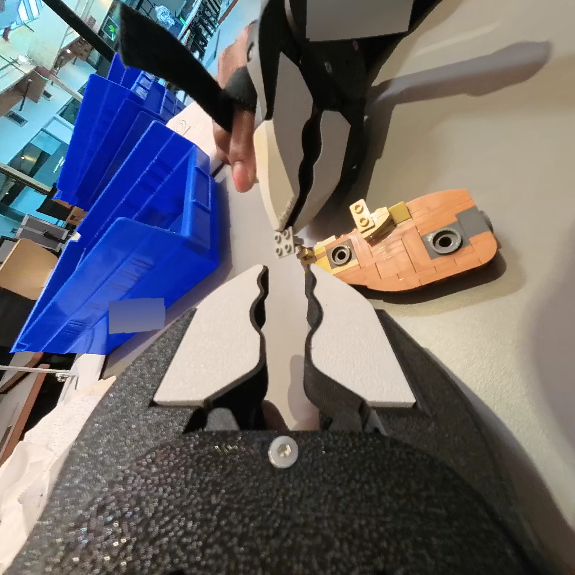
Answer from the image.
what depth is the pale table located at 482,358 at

around 10.3 cm

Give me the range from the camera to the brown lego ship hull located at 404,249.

around 12.1 cm

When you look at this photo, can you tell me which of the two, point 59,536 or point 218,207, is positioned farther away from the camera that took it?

point 218,207

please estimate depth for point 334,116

around 15.6 cm

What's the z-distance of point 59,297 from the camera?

around 24.5 cm

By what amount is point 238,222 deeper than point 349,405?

around 22.0 cm

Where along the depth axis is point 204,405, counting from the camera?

around 6.2 cm

